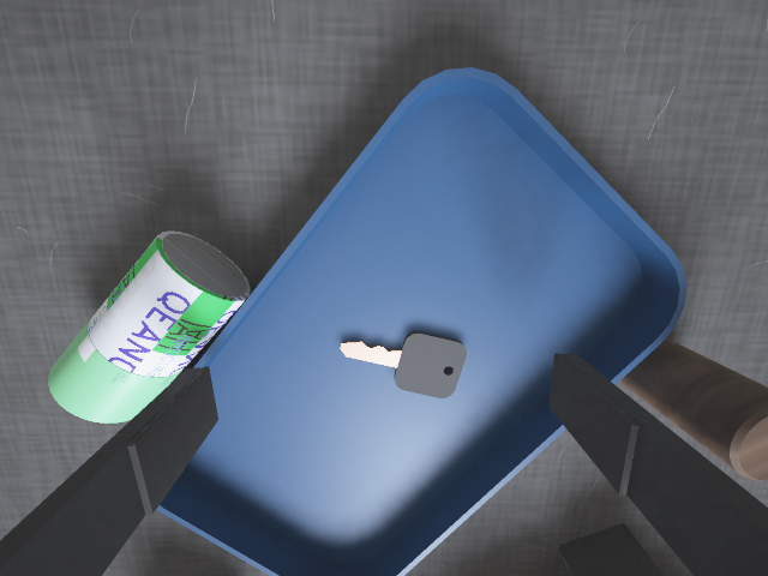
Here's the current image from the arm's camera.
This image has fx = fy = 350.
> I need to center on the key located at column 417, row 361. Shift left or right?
right
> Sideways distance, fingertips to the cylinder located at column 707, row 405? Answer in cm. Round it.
right by 10 centimeters
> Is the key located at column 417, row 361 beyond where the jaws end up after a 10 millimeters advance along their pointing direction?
yes
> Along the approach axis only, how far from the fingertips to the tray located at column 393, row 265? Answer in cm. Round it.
~3 centimeters
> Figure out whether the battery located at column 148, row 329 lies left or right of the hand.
left
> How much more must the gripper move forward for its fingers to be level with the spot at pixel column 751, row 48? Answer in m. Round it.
~0.03 meters
